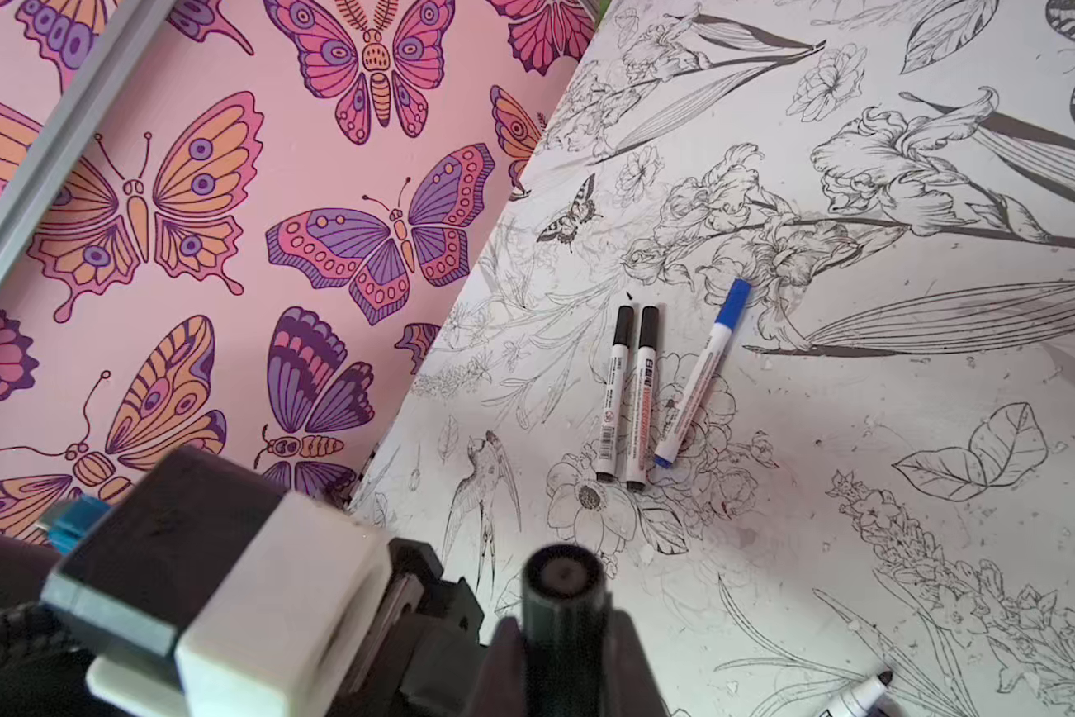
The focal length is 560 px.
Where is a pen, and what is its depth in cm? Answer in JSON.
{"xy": [731, 312], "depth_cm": 39.6}
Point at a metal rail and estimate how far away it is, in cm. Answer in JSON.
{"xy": [92, 82], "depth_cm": 48.7}
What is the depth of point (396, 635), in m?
0.157
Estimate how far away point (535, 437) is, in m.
0.495
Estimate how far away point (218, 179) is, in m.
0.579
